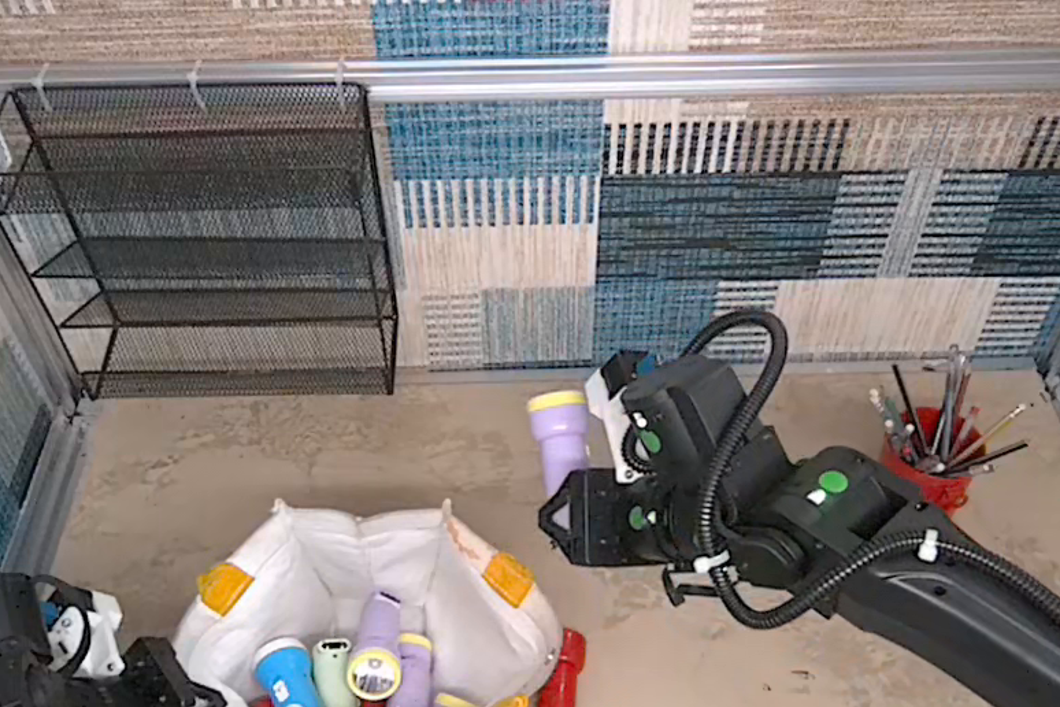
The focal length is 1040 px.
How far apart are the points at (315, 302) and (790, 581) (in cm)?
78.1
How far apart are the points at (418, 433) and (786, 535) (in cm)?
69.5
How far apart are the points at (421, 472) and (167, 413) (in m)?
0.31
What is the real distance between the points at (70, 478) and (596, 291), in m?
0.63
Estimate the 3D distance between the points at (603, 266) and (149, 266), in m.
0.50
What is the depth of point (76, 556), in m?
1.09
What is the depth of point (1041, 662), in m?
0.48
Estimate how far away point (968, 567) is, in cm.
51.3
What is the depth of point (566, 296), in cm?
119.8
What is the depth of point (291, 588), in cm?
86.6
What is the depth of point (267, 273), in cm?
115.7
